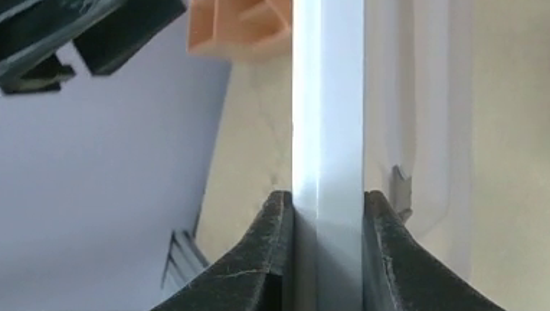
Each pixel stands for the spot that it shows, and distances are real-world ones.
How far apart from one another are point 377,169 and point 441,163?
0.035 metres

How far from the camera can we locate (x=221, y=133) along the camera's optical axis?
87.7 centimetres

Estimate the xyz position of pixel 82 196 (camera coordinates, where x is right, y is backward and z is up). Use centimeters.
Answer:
(-26.4, -89.9, -5.6)

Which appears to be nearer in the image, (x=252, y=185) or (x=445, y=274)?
(x=445, y=274)

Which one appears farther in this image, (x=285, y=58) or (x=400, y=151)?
(x=285, y=58)

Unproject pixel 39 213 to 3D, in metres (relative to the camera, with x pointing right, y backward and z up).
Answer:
(-0.315, -0.879, -0.078)

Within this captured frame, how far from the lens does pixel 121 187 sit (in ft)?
3.014

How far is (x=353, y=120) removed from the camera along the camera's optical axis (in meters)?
0.123

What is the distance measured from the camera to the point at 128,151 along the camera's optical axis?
90.5cm

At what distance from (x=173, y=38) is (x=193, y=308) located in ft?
2.714

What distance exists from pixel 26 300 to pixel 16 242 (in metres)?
0.092

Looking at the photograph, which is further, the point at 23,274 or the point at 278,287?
the point at 23,274

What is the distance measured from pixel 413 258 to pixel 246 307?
31mm

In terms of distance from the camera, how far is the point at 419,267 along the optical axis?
0.306ft

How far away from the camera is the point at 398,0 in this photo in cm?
14.2

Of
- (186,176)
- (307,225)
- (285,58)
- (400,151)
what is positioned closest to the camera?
(307,225)

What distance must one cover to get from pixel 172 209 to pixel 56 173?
17.7 centimetres

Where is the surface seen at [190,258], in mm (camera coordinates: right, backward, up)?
(-119, -920, -147)

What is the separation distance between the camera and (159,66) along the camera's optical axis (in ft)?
2.893

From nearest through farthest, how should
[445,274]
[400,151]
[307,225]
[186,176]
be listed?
[445,274] → [307,225] → [400,151] → [186,176]

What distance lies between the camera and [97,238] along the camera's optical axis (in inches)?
36.54

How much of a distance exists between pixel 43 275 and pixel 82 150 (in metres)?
0.189

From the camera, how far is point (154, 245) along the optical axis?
38.34 inches
